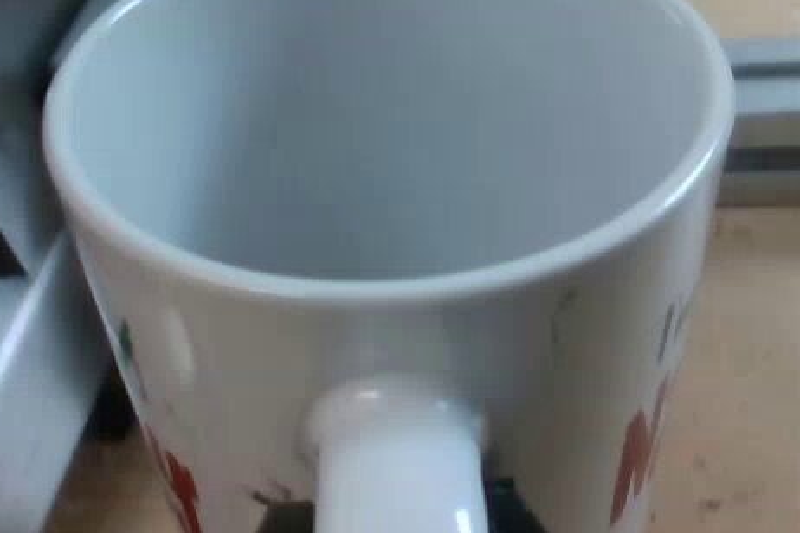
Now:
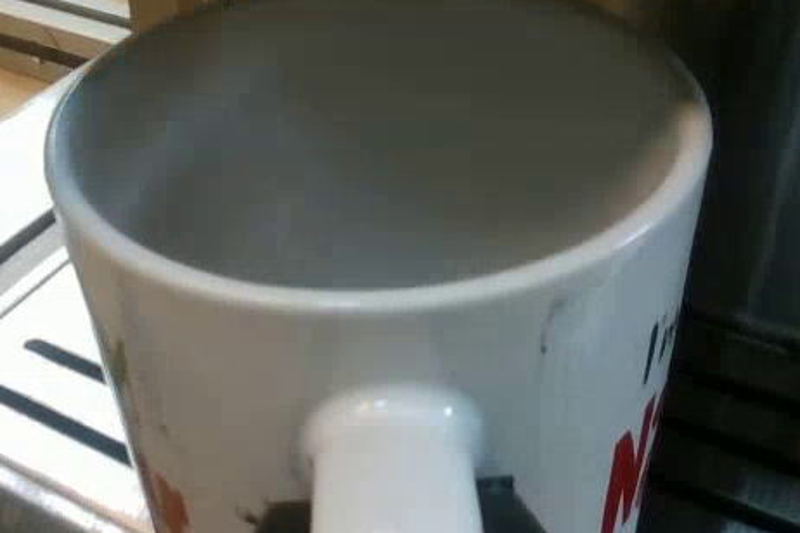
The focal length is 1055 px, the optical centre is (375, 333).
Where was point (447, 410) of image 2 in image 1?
moved
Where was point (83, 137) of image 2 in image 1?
moved
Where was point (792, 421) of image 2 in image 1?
out of view
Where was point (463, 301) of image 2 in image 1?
moved
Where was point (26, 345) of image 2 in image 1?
out of view
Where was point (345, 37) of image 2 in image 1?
out of view
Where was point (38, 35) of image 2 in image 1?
out of view
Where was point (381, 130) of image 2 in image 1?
out of view
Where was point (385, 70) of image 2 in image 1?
out of view
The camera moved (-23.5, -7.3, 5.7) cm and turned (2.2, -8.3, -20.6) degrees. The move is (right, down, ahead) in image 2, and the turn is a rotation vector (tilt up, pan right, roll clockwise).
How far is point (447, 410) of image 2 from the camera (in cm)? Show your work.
In image 1: it moved, so can't triangulate
Depth by eye ≈ 11.1 cm
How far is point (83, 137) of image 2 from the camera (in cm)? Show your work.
In image 1: it moved, so can't triangulate
Depth by eye ≈ 14.2 cm
